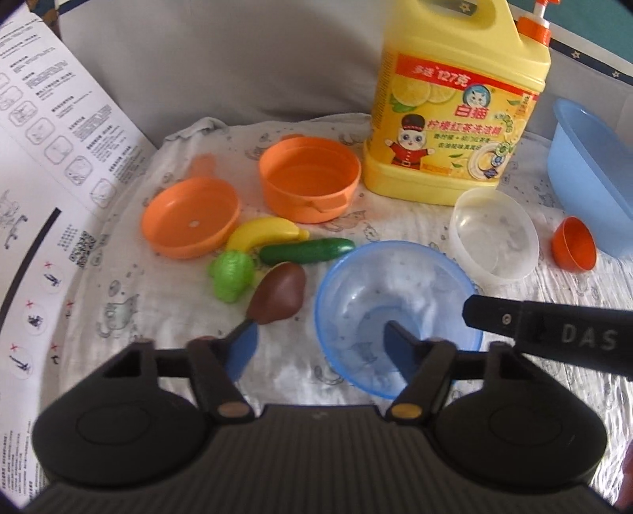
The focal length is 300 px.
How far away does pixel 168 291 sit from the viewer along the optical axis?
215 millimetres

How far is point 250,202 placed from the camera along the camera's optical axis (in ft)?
0.89

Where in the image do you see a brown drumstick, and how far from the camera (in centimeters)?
[279, 293], 20.2 centimeters

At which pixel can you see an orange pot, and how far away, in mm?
[309, 178], 283 mm

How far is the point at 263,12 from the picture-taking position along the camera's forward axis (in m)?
0.26

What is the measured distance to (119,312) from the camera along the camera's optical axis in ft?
0.66

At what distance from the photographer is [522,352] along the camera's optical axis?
0.287 feet

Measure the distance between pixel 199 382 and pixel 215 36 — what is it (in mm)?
393

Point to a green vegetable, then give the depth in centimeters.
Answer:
(232, 273), 19.8 centimeters

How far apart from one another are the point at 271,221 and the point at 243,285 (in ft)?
0.19

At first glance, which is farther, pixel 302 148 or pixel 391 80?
pixel 302 148

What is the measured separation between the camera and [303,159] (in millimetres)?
288

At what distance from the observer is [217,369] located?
0.257 ft

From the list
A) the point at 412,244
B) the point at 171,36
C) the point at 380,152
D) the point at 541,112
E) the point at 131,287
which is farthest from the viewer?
the point at 541,112

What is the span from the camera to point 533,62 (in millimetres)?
152

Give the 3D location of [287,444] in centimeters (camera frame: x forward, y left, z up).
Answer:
(5.0, 0.6, -3.8)

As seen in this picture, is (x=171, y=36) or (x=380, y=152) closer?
(x=380, y=152)

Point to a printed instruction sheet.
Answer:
[52, 158]

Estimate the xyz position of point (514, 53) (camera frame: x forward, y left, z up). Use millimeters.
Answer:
(150, -153, 156)

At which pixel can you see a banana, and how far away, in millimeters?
[265,233], 228 millimeters

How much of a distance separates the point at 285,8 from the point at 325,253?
29.5cm

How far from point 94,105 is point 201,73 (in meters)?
0.18

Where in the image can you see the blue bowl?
(396, 312)
